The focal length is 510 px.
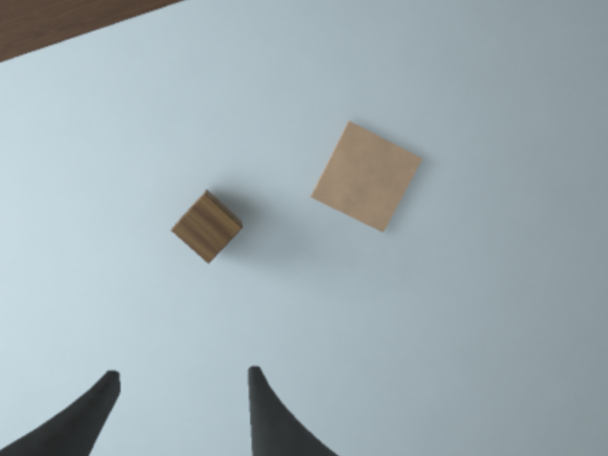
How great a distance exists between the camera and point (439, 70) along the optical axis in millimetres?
441

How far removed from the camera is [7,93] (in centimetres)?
39.0

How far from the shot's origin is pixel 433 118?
44.7cm

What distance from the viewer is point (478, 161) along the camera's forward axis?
459 millimetres

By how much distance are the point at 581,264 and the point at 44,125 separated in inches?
19.05

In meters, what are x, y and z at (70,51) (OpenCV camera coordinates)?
(-0.188, -0.141, 0.393)

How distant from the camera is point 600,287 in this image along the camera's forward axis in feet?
1.62

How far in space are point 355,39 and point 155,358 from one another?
12.71 inches

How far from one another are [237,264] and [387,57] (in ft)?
0.70

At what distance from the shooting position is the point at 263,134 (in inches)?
16.80

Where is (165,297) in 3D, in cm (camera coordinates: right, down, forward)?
(-12.2, 6.1, 43.5)

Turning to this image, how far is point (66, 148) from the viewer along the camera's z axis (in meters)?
0.40

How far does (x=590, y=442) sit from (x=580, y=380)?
0.219 ft

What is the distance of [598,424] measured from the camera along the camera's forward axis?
20.36 inches
